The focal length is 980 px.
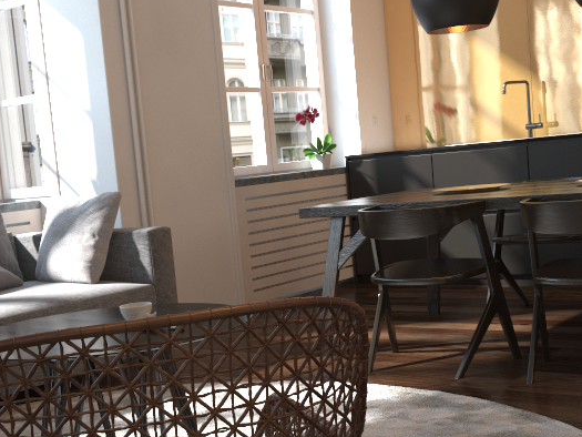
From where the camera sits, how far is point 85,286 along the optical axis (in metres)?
4.27

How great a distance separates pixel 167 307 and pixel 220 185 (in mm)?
2648

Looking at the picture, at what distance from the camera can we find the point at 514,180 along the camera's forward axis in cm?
606

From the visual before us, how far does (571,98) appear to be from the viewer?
6538 mm

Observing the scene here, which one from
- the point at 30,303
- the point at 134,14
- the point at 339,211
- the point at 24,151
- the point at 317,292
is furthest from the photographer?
the point at 24,151

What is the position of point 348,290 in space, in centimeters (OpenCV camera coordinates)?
(38, 48, 658)

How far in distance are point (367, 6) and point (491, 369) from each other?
379 cm

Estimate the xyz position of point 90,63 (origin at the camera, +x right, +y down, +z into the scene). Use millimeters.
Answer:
(-1037, -798, 5048)

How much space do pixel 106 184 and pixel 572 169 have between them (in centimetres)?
270

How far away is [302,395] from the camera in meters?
3.70

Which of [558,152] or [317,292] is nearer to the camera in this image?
[558,152]

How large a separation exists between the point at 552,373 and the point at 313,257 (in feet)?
9.08

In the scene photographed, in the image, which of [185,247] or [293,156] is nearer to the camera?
[185,247]

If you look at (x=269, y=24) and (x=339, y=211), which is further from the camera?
(x=269, y=24)

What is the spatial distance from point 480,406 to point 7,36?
29.9m

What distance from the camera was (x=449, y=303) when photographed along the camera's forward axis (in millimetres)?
5674

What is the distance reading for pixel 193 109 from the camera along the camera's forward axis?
18.1 feet

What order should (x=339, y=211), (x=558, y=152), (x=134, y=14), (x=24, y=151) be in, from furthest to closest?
1. (x=24, y=151)
2. (x=558, y=152)
3. (x=134, y=14)
4. (x=339, y=211)

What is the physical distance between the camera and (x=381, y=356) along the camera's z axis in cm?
435

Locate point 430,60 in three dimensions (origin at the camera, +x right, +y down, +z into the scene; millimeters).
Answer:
(976, -1108, 7086)

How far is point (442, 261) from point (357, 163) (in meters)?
2.51

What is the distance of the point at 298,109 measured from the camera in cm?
5358

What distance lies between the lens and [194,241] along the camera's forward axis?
18.0 feet
